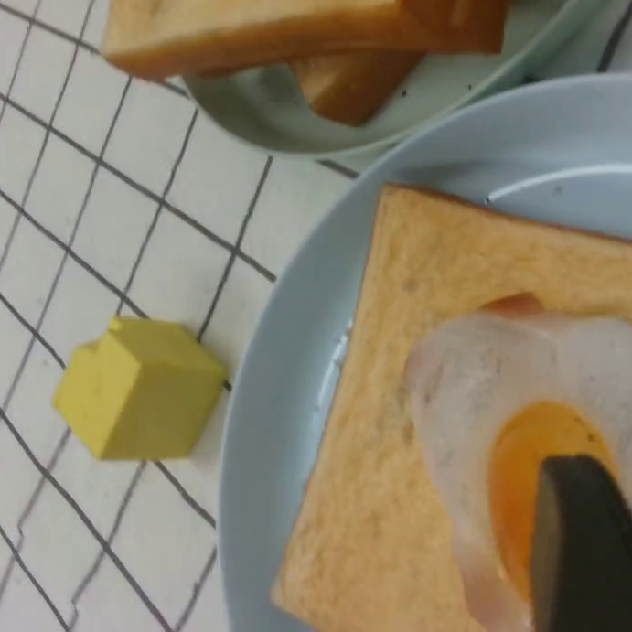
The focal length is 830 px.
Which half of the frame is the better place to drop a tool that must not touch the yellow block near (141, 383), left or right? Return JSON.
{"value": "right"}

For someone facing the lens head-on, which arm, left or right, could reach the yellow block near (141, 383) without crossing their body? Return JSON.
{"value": "right"}

